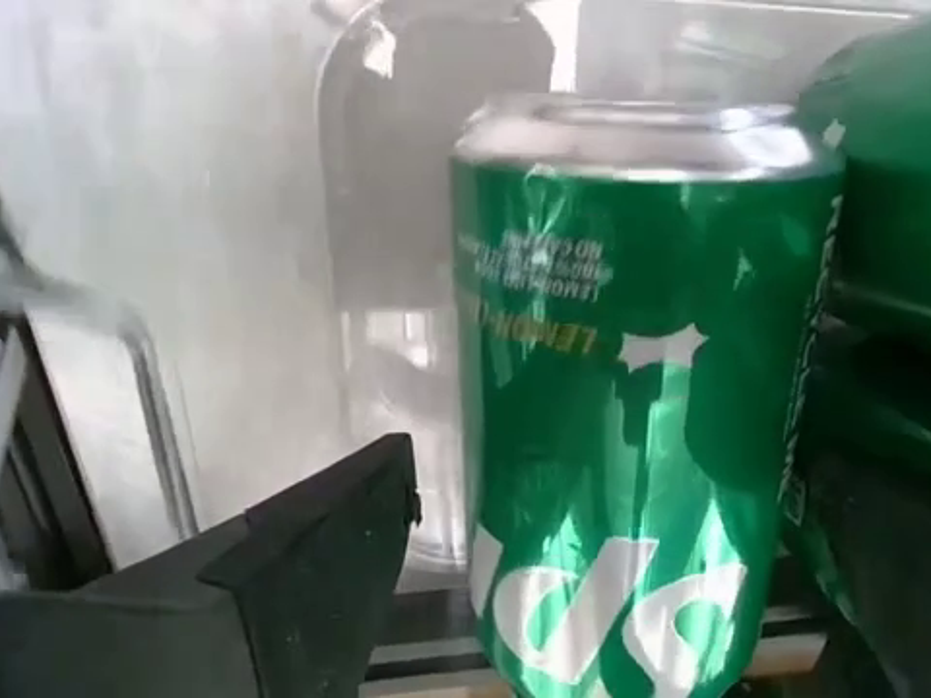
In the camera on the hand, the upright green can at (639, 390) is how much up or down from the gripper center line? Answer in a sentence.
Go 2.6 centimeters up.
